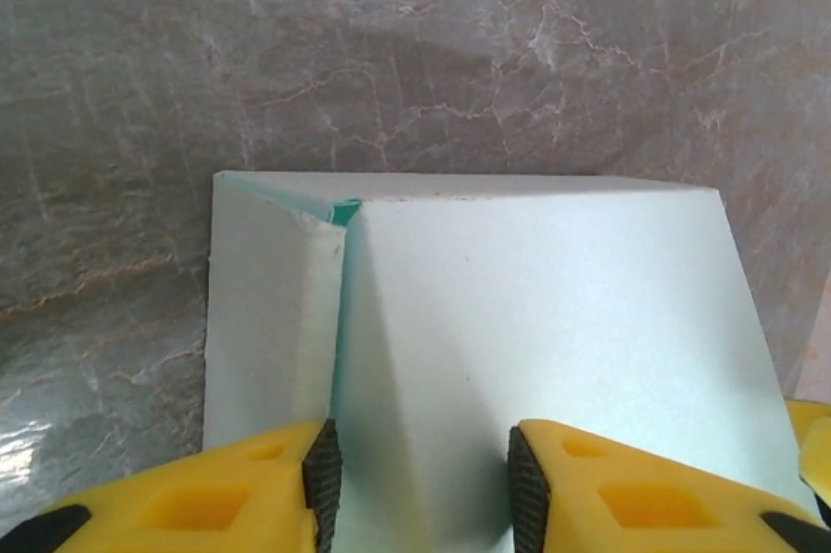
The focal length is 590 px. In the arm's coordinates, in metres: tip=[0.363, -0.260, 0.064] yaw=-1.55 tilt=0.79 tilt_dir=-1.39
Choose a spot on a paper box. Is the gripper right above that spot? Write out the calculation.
Paper box: pixel (473, 303)
Going straight down, the gripper lands at: (419, 446)
Error right in the picture ≈ 0.015 m
Error up in the picture ≈ 0.020 m
Picture right, in the arm's axes = (cos(yaw), sin(yaw)) = (cos(-1.55), sin(-1.55)) = (0.021, -1.000)
Picture up, in the arm's axes = (-sin(yaw), cos(yaw)) = (1.000, 0.021)
Move = error right * picture right + error up * picture up = 0.015 * (0.021, -1.000) + 0.020 * (1.000, 0.021) = (0.020, -0.015) m
Target = tip + move = (0.363, -0.260) + (0.020, -0.015) = (0.383, -0.275) m
Distance to move = sqrt(0.020^2 + (-0.015)^2) = 0.025 m
Lined up (within 0.02 m)? 0.025 >= 0.02, so no
